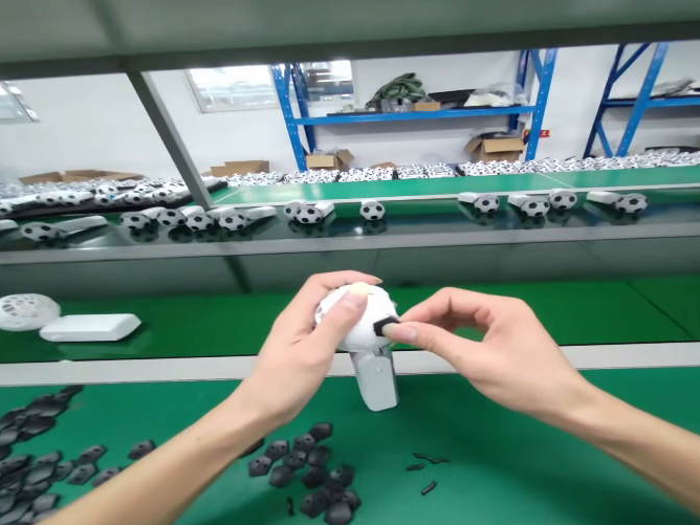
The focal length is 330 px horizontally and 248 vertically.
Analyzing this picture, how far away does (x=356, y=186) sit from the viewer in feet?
8.12

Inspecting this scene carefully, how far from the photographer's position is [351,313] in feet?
0.66

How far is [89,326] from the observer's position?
47.3cm

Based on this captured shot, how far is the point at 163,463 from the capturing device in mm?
181

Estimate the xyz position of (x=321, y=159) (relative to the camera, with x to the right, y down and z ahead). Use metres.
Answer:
(-0.189, -1.027, 2.612)

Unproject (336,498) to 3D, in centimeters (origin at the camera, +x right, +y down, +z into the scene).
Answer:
(-0.9, 23.2, 23.1)

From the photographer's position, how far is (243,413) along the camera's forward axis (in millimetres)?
193

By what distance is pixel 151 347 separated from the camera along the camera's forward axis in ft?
1.58

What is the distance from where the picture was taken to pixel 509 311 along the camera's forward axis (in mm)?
186

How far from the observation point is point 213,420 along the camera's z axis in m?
0.20

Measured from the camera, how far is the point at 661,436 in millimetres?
138
